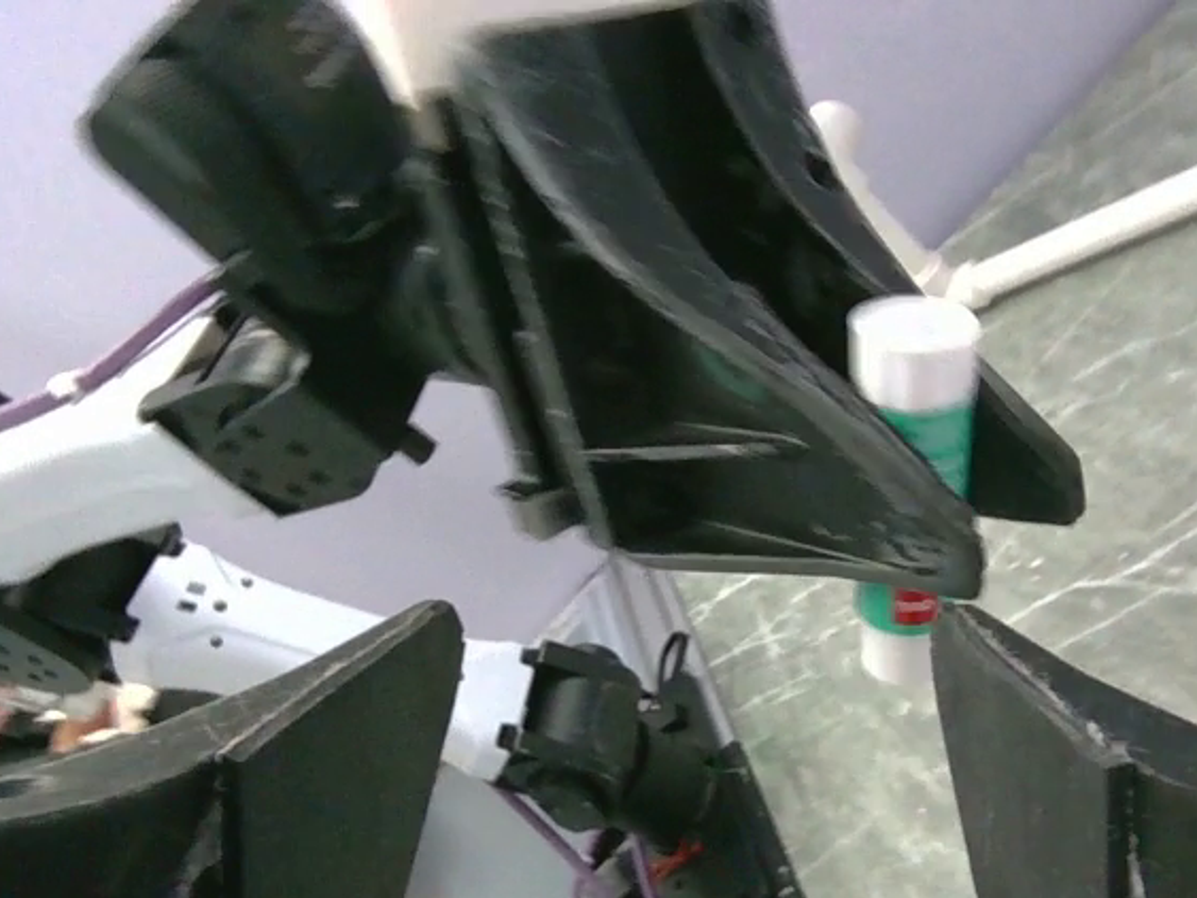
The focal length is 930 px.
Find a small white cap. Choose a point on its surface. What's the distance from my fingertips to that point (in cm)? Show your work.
Where the fingertips would meet: at (697, 623), depth ≈ 14.9 cm
Small white cap: at (913, 330), depth ≈ 14.8 cm
Forward = object depth - fingertip depth = 14.8 - 14.9 = -0.1 cm
Right of the fingertips ≈ 3.5 cm
Down from the fingertips ≈ -4.7 cm
Distance = sqrt(forward^2 + right^2 + down^2) = sqrt((-0.1)^2 + 3.5^2 + (-4.7)^2) = 5.9 cm
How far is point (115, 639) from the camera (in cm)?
42.7
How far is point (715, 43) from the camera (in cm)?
17.5
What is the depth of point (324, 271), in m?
0.233
